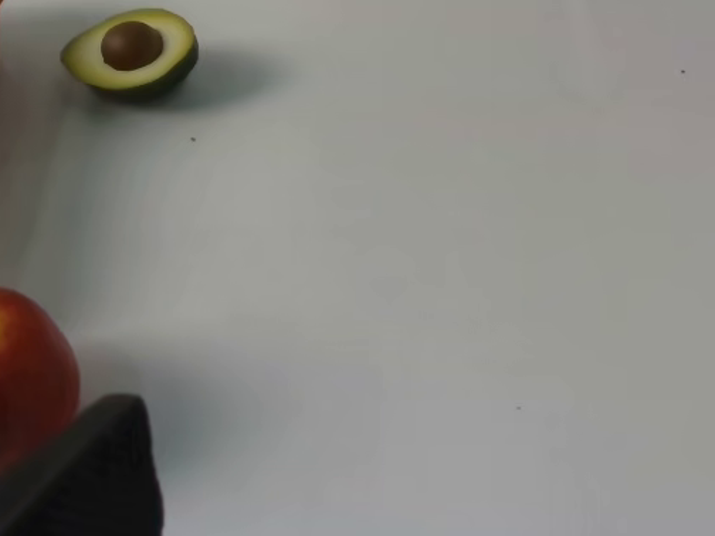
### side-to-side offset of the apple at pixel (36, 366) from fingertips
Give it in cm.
Left 16.8 cm

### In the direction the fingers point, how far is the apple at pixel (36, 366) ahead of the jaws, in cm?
21.3 cm

